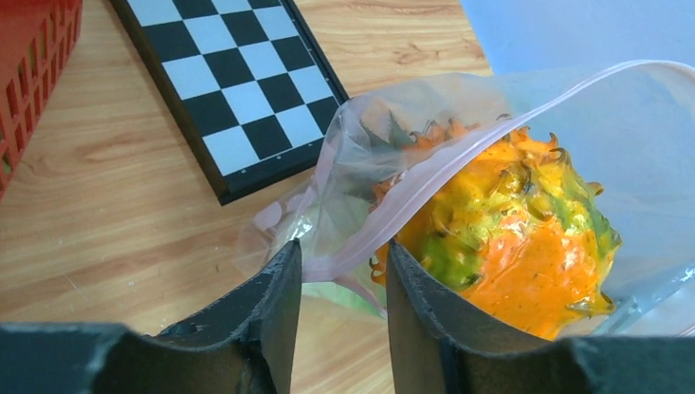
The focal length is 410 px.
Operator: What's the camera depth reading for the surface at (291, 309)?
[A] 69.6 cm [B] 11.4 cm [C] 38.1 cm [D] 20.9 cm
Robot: [B]
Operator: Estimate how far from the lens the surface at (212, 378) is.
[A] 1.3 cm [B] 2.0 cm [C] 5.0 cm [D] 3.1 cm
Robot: [C]
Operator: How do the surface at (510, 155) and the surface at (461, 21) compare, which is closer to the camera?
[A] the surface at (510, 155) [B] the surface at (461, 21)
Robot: [A]
